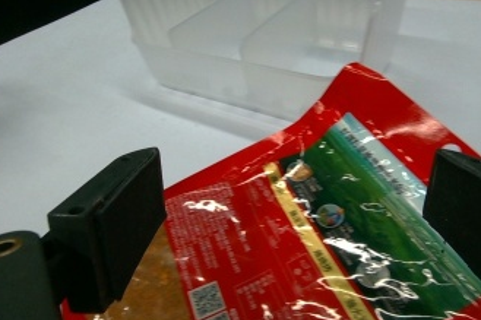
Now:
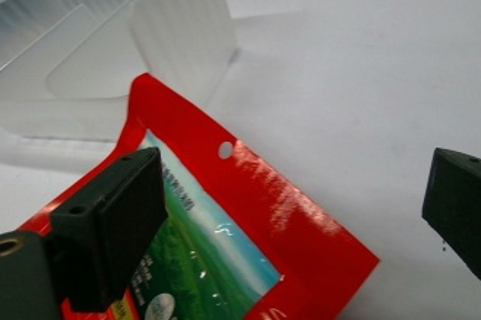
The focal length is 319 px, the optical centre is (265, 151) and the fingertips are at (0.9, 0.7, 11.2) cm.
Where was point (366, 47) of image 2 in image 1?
out of view
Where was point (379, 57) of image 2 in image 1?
out of view
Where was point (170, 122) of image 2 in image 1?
[381, 112]
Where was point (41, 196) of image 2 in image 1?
[194, 144]
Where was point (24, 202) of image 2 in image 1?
[176, 145]
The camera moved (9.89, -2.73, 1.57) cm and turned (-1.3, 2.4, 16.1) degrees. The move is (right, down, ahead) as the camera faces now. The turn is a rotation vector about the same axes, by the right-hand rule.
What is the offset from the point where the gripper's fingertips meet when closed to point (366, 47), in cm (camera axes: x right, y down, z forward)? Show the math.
In image 1: out of view, so can't triangulate
Estimated depth ≈ 23.5 cm
Right of the camera = (x − centre x) × depth / focal length = (366 − 265) × 23.5 / 319 = 7.4 cm
Down from the camera = (y − centre y) × depth / focal length = (47 − 151) × 23.5 / 319 = -7.7 cm
From the fingertips = (right, down, depth) − fingertips = (7.4, -7.7, 23.5) − (0.9, 0.7, 11.2) = (6.5, -8.4, 12.3) cm
Would closing now pinch that exact spot? no
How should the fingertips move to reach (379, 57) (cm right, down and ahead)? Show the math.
In image 1: out of view, so can't triangulate
Estimated depth ≈ 22.3 cm
Right of the camera = (x − centre x) × depth / focal length = (379 − 265) × 22.3 / 319 = 8.0 cm
Down from the camera = (y − centre y) × depth / focal length = (57 − 151) × 22.3 / 319 = -6.6 cm
From the fingertips = (right, down, depth) − fingertips = (8.0, -6.6, 22.3) − (0.9, 0.7, 11.2) = (7.1, -7.3, 11.1) cm
Would closing now pinch that exact spot? no
